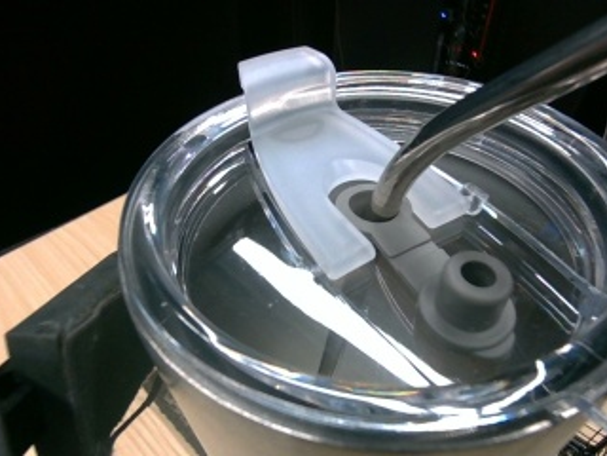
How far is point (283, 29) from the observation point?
1.46 metres

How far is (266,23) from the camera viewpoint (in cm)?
143.4

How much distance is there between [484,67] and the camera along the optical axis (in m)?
1.66

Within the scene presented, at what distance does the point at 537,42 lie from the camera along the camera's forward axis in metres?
1.45

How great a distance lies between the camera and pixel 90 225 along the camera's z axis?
1.748 ft

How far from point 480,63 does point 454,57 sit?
0.11m

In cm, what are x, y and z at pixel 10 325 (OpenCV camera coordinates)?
(-29.2, 9.8, 42.7)

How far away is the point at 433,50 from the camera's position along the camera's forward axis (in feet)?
5.37

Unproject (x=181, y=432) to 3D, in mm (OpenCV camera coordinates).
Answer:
(-100, 167, 341)

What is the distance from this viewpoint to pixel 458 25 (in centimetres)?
158.5

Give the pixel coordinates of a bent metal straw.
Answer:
(518,86)

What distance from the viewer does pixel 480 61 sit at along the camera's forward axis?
5.396ft
